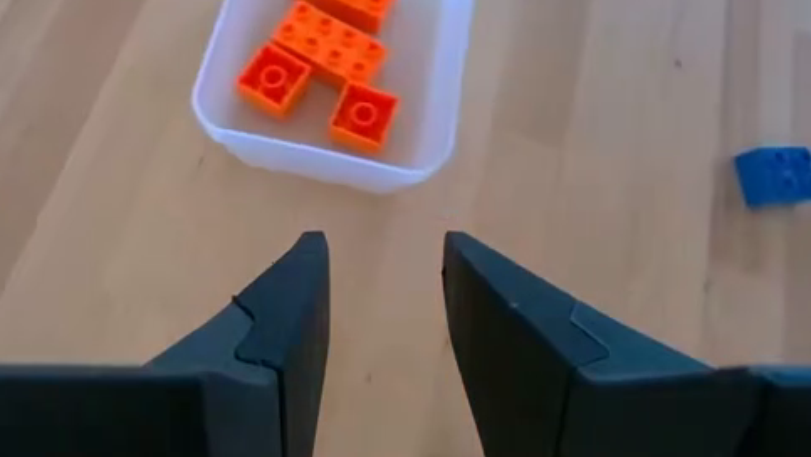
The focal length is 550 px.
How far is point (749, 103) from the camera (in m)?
0.357
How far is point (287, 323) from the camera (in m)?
0.070
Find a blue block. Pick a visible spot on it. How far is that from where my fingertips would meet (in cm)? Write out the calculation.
Where the fingertips would meet: at (382, 264), depth ≈ 11.0 cm
Blue block: at (776, 172), depth ≈ 31.9 cm
Forward = object depth - fingertip depth = 31.9 - 11.0 = 20.9 cm
Right of the fingertips ≈ 25.3 cm
Down from the fingertips ≈ -1.7 cm
Distance = sqrt(forward^2 + right^2 + down^2) = sqrt(20.9^2 + 25.3^2 + (-1.7)^2) = 32.9 cm
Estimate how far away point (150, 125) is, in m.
0.325
